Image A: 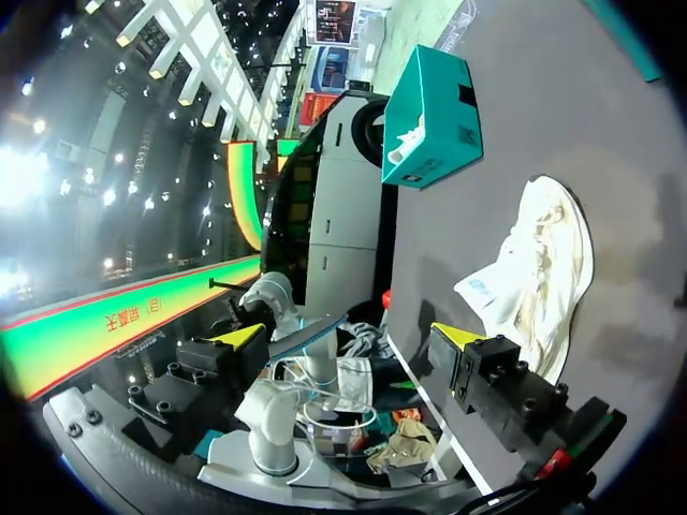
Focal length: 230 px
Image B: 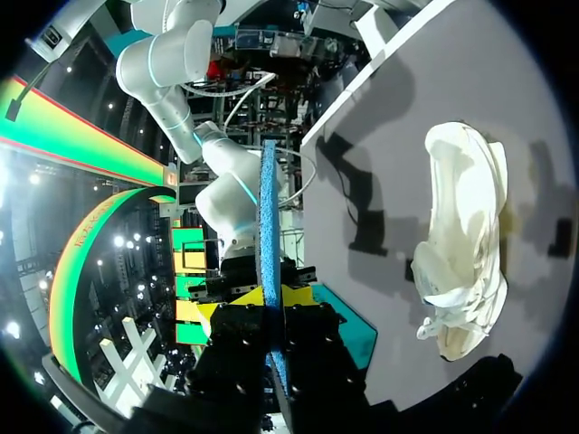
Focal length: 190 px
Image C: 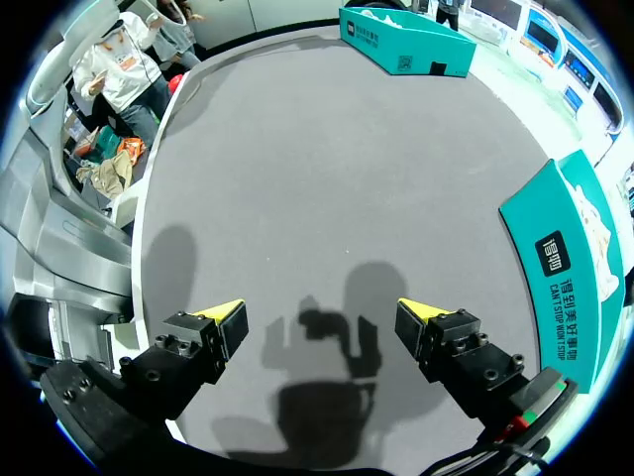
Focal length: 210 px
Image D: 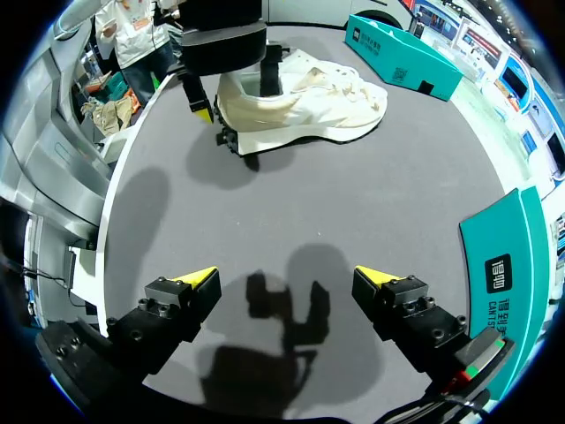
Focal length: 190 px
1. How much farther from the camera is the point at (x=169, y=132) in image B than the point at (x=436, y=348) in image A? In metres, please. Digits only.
0.34
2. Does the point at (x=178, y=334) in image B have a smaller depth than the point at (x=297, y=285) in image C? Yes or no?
no
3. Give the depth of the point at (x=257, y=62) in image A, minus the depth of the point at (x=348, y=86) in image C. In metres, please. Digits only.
5.25
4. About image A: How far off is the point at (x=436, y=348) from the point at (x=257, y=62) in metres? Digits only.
9.23
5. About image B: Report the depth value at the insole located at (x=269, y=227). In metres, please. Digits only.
0.09
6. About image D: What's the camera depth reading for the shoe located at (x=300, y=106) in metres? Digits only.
0.22
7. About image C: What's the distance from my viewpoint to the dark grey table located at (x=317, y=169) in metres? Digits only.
0.30
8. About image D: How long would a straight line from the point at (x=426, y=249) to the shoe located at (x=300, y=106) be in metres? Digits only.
0.26
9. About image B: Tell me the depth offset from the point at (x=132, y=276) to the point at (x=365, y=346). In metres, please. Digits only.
-3.96
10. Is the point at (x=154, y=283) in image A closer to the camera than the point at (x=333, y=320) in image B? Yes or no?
no
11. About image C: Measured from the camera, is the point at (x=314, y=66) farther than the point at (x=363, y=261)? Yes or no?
yes
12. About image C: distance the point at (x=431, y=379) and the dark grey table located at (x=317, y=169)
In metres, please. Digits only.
0.29
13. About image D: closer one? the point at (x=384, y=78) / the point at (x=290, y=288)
point at (x=290, y=288)
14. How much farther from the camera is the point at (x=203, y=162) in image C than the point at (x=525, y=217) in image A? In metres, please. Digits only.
0.13
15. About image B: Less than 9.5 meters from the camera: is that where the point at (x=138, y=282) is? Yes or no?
yes
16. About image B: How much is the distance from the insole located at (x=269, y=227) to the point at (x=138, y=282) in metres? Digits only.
6.74
